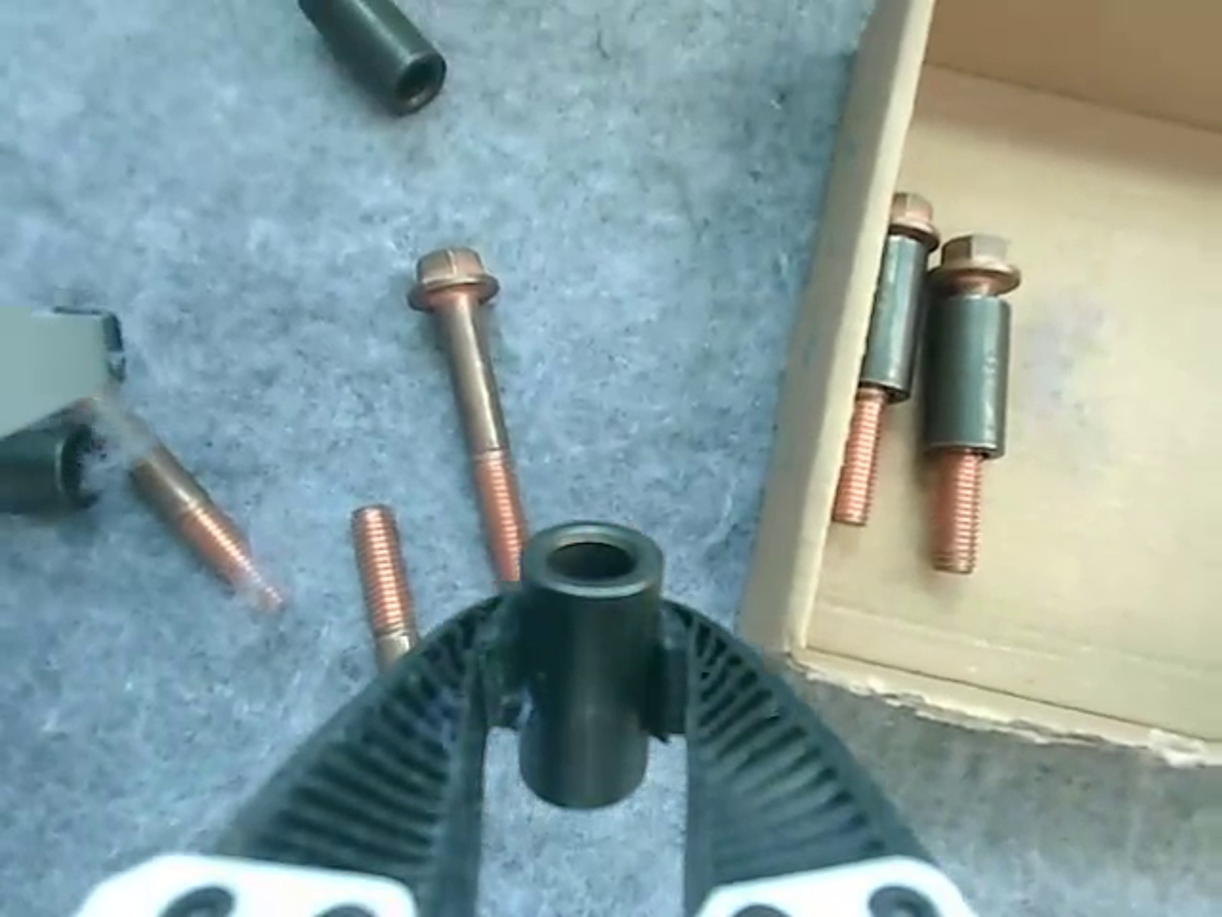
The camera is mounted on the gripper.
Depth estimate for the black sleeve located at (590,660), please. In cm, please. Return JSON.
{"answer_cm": 11}
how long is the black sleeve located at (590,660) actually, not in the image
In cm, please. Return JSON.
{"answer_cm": 4}
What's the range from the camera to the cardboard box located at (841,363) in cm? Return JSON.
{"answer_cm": 15}
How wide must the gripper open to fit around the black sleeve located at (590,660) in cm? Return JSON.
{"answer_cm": 2}
